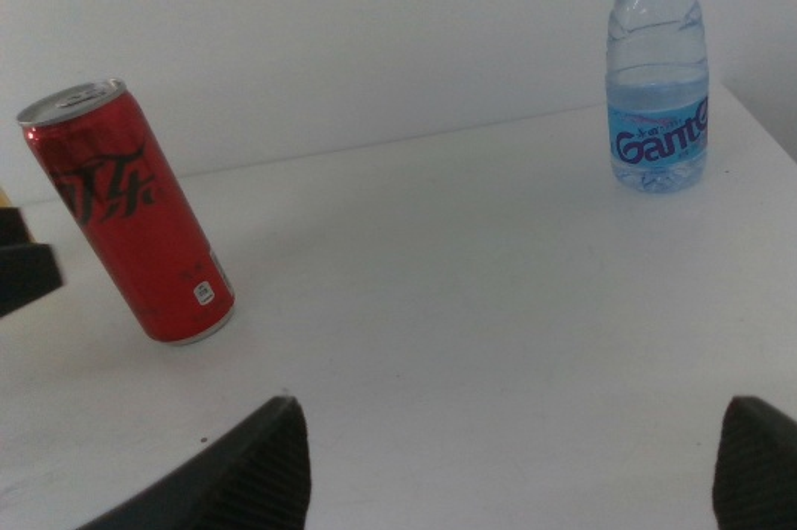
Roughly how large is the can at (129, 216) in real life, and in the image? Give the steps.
Physical size ≈ 15.4 cm
Edges: (65, 90), (192, 340)
Size in pixels = √((192 − 65)² + (340 − 90)²) = 280 px
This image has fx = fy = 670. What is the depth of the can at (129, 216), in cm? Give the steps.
Distance from the camera = focal length × physical size ÷ size in pixels = 670 × 15.4 ÷ 280 = 36.9 cm
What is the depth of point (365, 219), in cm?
50.5
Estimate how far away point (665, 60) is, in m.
0.42
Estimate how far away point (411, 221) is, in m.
0.49
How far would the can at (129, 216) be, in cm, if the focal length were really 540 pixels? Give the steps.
Distance from the camera = focal length × physical size ÷ size in pixels = 540 × 15.4 ÷ 280 = 29.7 cm
